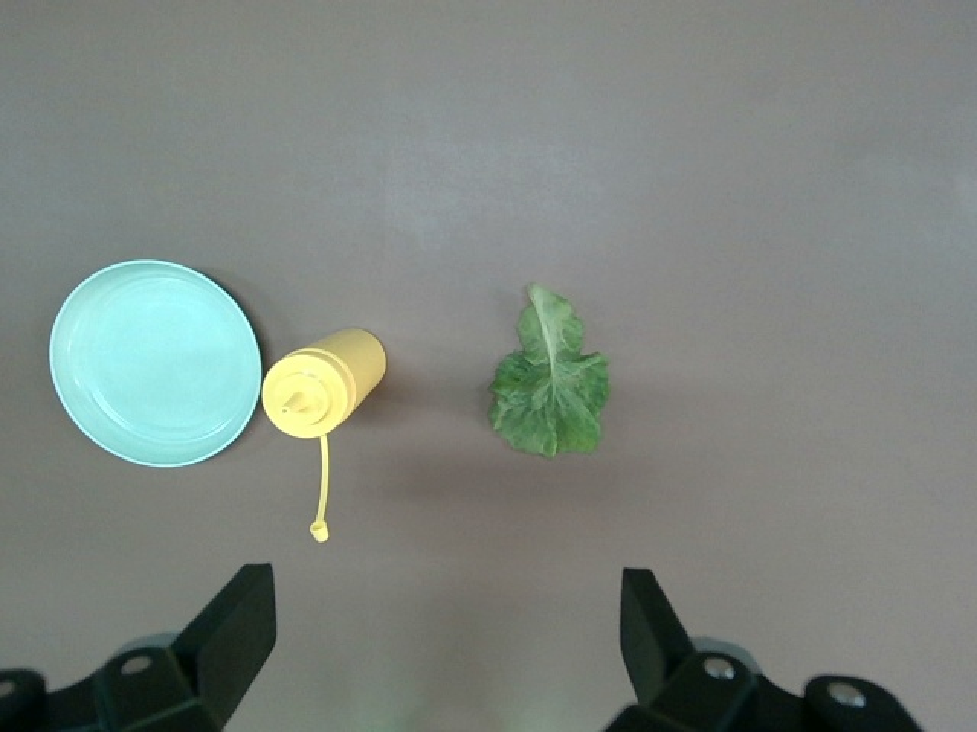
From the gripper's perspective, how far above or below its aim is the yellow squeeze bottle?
Up: 0.019 metres

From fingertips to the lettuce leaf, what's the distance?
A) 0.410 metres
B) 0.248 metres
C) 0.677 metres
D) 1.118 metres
A)

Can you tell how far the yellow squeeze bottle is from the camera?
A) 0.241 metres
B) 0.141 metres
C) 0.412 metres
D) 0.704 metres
C)

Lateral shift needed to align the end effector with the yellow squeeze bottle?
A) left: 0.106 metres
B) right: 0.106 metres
A)

